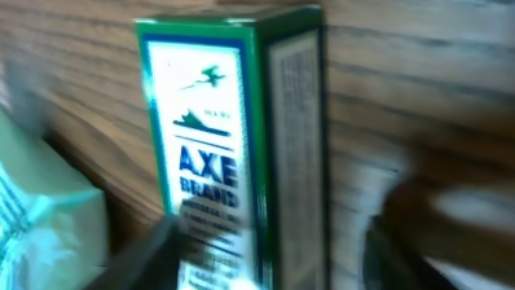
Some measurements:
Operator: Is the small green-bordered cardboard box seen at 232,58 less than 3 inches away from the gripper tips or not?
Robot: yes
